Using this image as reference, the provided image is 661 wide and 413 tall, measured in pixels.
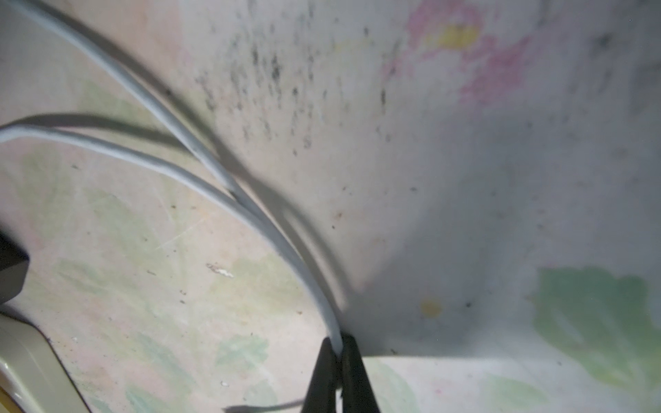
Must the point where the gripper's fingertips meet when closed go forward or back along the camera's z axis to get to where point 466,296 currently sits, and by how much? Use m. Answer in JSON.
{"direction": "back", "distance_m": 0.021}

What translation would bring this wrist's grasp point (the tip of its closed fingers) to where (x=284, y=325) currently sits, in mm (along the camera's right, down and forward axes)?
(-21, -6, 4)

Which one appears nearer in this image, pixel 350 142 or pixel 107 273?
pixel 350 142

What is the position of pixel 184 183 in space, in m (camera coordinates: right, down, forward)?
(-0.053, -0.010, 0.082)

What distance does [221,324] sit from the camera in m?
0.110

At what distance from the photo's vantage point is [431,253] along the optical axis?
0.071 meters

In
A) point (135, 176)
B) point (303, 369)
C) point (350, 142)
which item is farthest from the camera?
point (303, 369)

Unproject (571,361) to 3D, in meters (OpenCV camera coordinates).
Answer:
(0.076, 0.044, 0.074)

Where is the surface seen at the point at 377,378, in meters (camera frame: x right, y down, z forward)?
(0.019, 0.065, 0.099)

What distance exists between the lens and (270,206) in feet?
0.255

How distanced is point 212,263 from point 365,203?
0.222ft

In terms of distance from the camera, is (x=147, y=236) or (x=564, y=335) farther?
(x=147, y=236)

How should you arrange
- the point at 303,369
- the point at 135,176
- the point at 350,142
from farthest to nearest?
1. the point at 303,369
2. the point at 135,176
3. the point at 350,142

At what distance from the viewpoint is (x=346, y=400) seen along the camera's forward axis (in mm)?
66

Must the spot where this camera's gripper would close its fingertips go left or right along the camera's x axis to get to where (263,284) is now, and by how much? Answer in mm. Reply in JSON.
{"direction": "left", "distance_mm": 29}

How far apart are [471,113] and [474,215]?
2.5 centimetres

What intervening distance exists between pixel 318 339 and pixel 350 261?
0.134 ft

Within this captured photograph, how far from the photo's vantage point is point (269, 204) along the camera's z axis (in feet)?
0.254

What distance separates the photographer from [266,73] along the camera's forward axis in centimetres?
6.2

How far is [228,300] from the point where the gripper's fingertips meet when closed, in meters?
0.050

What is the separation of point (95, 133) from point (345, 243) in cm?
9.6

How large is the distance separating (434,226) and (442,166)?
17 millimetres

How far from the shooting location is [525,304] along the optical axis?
2.77 inches

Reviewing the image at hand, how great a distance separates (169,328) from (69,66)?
111mm

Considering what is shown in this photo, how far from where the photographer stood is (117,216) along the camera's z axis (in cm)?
9.7

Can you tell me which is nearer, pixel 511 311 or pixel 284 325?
pixel 511 311

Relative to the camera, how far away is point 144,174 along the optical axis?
0.085 meters
